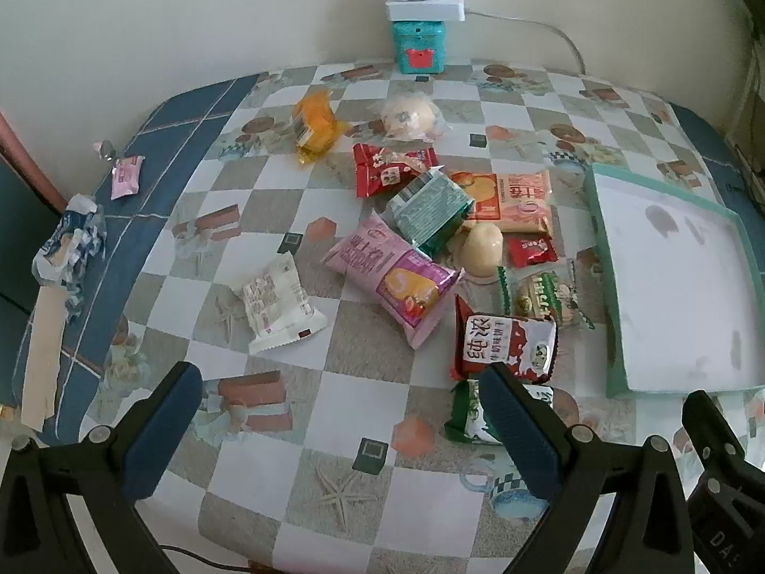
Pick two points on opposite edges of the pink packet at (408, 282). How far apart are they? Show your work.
Physical size ≈ 9.6 cm
Edge pixels: (354, 232), (442, 314)
Size in the image = √((442 - 354)² + (314 - 232)²) = 120 px
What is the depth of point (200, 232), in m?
0.353
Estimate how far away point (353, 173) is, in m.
0.347
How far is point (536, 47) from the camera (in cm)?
38.6
